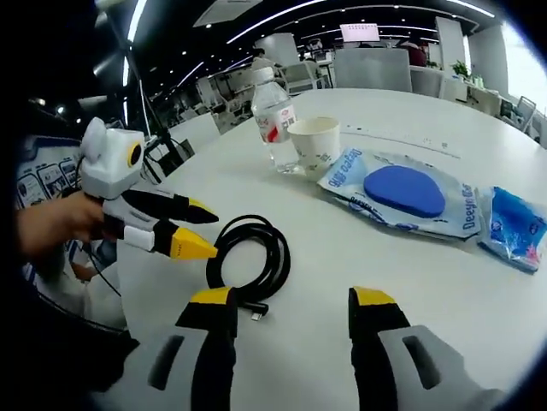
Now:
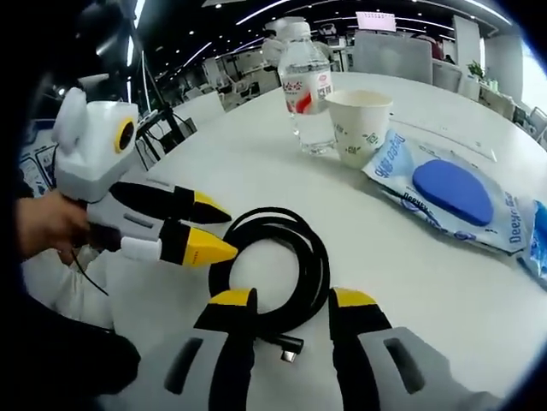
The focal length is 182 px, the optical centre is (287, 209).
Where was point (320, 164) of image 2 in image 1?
[288, 181]
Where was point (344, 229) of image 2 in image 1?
[303, 228]
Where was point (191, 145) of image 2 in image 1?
[189, 168]
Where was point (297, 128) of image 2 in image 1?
[272, 153]
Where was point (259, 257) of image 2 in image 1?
[239, 255]
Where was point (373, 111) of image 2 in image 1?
[323, 136]
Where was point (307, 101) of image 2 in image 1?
[275, 132]
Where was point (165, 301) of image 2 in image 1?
[170, 292]
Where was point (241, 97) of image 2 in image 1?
[234, 116]
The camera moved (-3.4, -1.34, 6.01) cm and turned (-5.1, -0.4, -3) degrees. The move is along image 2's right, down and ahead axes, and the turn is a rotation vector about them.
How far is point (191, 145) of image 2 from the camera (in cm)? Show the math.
Match in image 1: (189, 168)
Lens distortion: too large to triangulate
Estimated depth ~ 43.9 cm
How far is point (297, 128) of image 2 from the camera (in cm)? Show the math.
Match in image 1: (272, 153)
Lens distortion: too large to triangulate
Estimated depth ~ 22.7 cm
